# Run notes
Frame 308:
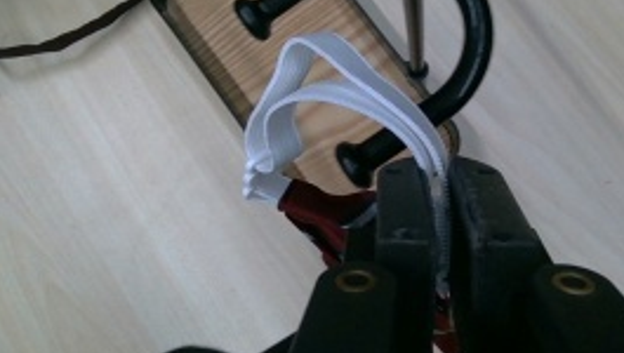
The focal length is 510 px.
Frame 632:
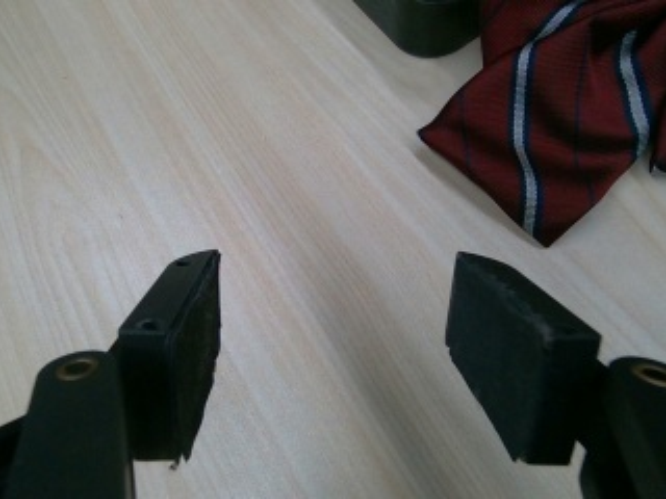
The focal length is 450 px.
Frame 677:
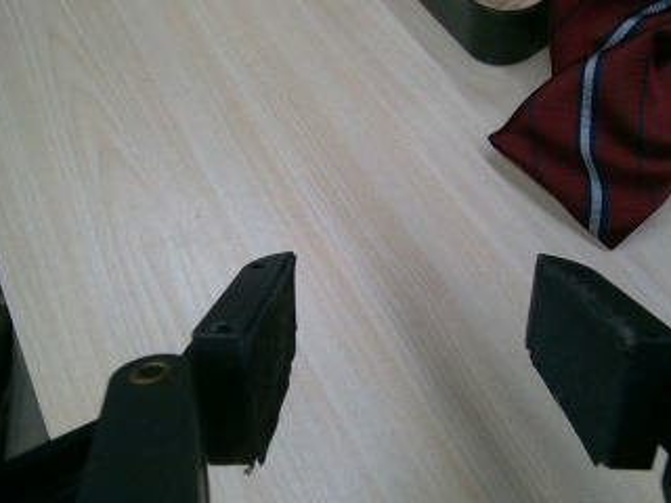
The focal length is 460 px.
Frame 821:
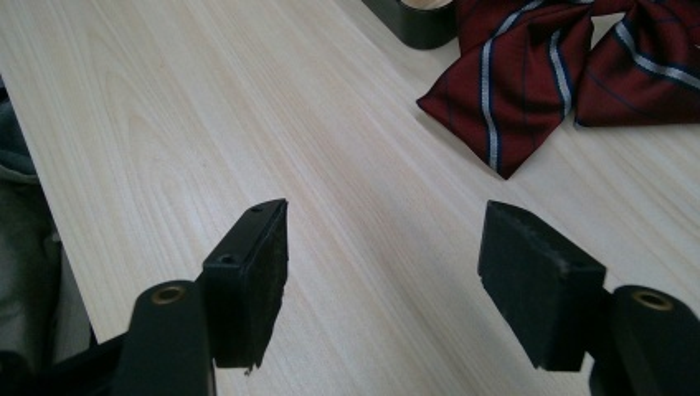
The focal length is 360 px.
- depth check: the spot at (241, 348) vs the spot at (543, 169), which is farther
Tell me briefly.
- I think the spot at (543, 169).
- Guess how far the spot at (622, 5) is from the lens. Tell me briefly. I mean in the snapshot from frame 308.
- Approximately 11.6 in.
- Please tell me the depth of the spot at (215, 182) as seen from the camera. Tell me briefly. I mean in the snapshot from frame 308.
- Maybe 12.9 in.
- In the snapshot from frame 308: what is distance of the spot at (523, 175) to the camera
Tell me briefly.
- 11.8 in or so.
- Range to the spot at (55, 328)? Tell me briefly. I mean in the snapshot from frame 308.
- Depth: 13.3 in.
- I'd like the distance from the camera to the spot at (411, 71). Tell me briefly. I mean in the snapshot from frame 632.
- 7.3 in, roughly.
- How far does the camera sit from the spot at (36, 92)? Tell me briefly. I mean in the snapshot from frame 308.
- Close to 13.9 in.
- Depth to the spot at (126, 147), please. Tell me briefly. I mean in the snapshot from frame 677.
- Estimated at 8.6 in.
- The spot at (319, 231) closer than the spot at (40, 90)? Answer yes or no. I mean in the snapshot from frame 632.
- yes
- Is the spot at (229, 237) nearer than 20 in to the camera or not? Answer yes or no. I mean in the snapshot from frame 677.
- yes
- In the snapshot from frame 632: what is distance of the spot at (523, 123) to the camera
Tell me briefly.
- Roughly 6.5 in.
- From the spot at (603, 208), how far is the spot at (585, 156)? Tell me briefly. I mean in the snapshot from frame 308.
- Straight line: 1.3 in.
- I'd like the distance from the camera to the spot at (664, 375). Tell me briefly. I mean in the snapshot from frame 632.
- The depth is 2.8 in.
